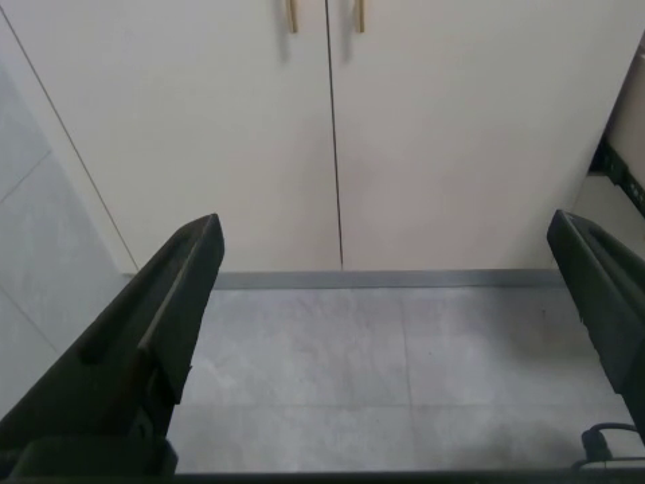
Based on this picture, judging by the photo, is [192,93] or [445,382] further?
[445,382]

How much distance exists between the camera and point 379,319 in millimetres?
958

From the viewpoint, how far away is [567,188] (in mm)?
731

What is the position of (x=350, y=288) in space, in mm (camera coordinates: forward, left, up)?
(1029, -67, -109)

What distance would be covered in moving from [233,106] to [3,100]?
312 mm

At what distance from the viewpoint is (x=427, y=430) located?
0.77 m

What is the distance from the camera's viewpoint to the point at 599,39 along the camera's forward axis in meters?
0.56

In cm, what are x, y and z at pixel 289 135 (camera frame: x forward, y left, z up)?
(69.4, 5.0, 16.7)

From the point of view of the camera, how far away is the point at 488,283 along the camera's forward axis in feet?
3.24

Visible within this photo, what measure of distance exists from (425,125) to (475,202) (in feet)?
0.61

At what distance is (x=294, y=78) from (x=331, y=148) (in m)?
0.12

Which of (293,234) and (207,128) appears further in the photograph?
(293,234)

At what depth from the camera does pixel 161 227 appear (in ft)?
2.76

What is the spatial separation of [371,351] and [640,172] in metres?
0.57

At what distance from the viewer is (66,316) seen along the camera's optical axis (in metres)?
0.77

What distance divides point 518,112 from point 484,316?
46.9 centimetres

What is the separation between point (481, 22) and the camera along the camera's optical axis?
21.96 inches

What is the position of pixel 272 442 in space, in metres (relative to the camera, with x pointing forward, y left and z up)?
(0.779, 0.088, -0.357)

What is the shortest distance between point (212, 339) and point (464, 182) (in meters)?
0.61

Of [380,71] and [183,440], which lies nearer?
[380,71]

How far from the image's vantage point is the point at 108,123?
2.286 feet
